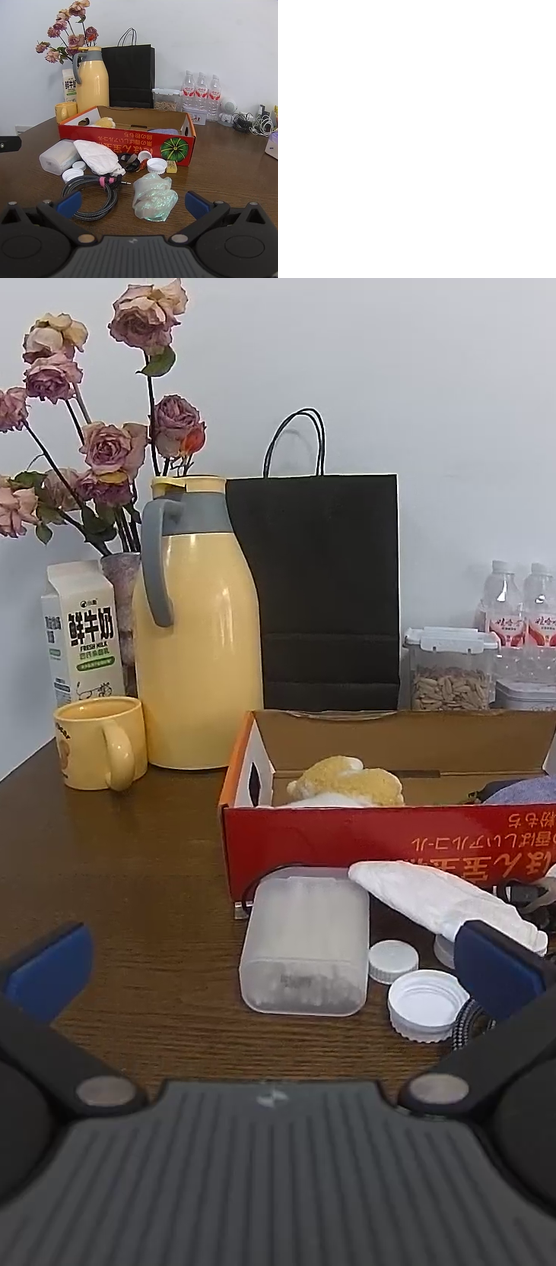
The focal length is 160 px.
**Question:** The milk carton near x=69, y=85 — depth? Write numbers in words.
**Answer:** Twenty-seven inches

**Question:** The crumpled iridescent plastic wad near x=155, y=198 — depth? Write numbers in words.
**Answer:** Eight inches

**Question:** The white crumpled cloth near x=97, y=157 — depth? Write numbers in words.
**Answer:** Twelve inches

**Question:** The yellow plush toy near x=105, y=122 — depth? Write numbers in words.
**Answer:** Sixteen inches

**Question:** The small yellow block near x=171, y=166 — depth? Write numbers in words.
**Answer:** Twelve inches

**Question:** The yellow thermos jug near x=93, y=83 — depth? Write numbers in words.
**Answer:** Twenty-three inches

